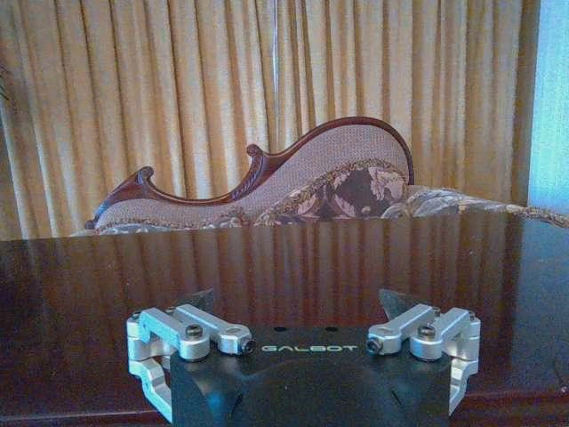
What distance is the spot at (432,186) from the camera at?
[A] 364 cm
[B] 234 cm
[C] 151 cm
=> B
quick check: the spot at (430,253) or the spot at (40,153) closer to cam?
[A] the spot at (40,153)
[B] the spot at (430,253)
=> B
Which is further off, the spot at (336,71) or the spot at (357,145)?
[A] the spot at (336,71)
[B] the spot at (357,145)
=> A
So how far away from us is the spot at (495,35) in this picture?
[A] 145 cm
[B] 217 cm
=> B
what is distance of the spot at (410,85) to the camera
[A] 220 cm
[B] 320 cm
[C] 152 cm
=> A
Distance between the spot at (410,85) and the spot at (495,35) please
[A] 116 cm
[B] 221 cm
[C] 61 cm
=> C
Find the distance between the spot at (336,71) and the spot at (40,153).
[A] 374 cm
[B] 197 cm
=> B
